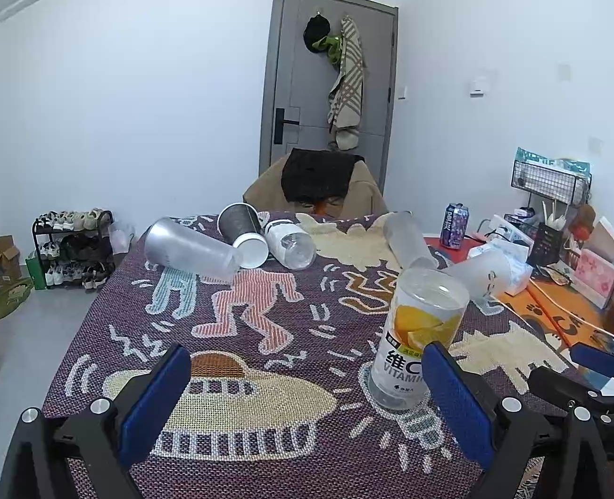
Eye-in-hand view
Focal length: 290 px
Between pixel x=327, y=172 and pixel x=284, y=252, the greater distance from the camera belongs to pixel x=327, y=172.
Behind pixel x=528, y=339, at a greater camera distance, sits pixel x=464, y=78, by 31.2 inches.
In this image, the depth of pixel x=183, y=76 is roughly 58.3 inches.
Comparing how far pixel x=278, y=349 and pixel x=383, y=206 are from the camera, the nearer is pixel x=278, y=349.
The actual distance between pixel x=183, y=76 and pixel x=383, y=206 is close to 57.9 inches.
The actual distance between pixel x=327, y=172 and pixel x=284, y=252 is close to 29.3 inches.
